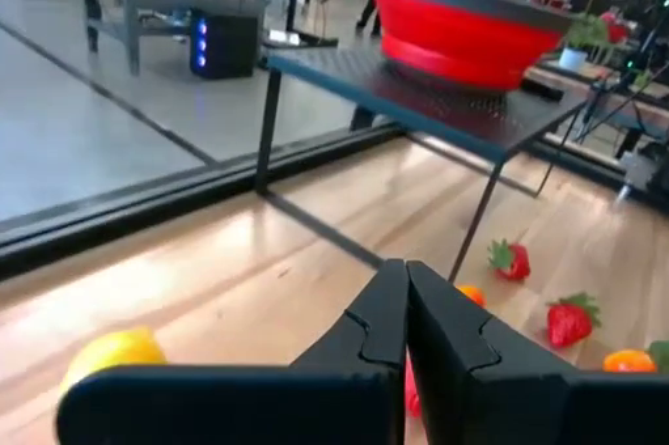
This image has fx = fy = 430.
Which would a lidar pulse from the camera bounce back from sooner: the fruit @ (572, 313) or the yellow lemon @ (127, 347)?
The yellow lemon
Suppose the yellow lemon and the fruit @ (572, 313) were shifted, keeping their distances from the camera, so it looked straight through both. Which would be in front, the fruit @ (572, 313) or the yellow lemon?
The yellow lemon
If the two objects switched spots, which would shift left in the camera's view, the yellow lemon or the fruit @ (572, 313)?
The fruit
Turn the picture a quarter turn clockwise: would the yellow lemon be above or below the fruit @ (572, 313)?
Above
